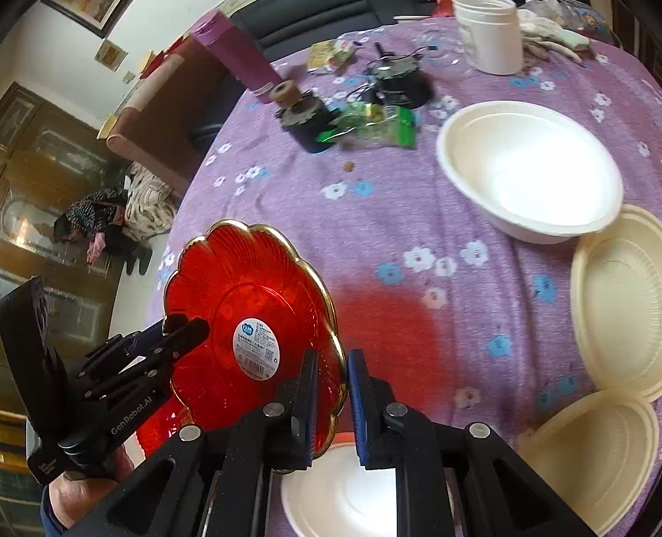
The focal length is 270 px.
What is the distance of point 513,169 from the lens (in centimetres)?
19.7

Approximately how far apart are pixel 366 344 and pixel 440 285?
0.261ft

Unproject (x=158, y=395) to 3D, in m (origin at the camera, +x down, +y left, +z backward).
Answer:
(0.072, 0.100, -0.121)

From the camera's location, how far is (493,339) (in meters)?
0.18

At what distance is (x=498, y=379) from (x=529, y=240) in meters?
0.11

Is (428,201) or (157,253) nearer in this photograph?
(428,201)

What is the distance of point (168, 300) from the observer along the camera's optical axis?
19.0cm

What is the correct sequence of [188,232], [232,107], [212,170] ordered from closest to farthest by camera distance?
[188,232] < [212,170] < [232,107]

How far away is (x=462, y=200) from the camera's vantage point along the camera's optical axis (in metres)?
0.22

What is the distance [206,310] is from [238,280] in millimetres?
44

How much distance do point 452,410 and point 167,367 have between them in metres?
0.21

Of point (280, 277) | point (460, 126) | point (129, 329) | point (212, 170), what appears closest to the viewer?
point (280, 277)

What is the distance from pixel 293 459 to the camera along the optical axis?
0.06m

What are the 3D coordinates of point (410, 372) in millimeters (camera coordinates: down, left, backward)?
(83, -64, -201)

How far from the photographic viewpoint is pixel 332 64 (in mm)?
356

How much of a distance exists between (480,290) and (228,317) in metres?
0.20

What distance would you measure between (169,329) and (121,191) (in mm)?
2548

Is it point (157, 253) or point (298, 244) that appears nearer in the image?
point (298, 244)

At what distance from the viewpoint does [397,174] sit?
0.851ft

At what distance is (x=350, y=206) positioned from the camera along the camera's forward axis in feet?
0.90

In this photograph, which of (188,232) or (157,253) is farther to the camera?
(157,253)

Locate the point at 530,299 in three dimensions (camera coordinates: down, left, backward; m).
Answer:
(0.022, -0.158, -0.172)

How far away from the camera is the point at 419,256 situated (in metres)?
0.23
